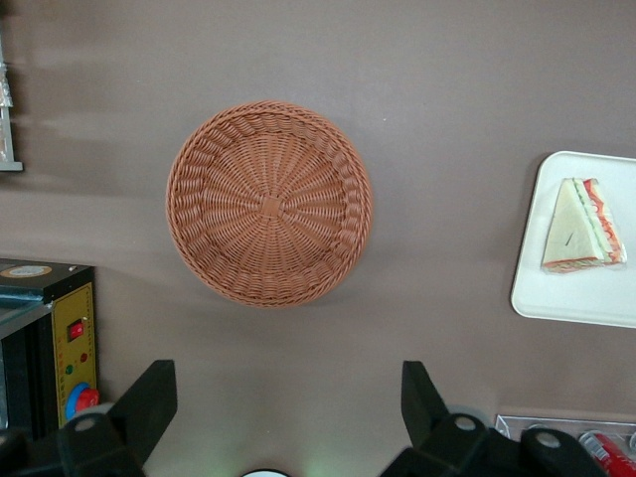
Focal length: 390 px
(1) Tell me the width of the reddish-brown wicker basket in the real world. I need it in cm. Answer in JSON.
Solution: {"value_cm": 29.0}
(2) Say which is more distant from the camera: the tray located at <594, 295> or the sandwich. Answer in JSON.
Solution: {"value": "tray"}
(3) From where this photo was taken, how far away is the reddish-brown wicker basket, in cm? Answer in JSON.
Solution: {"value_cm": 59.3}
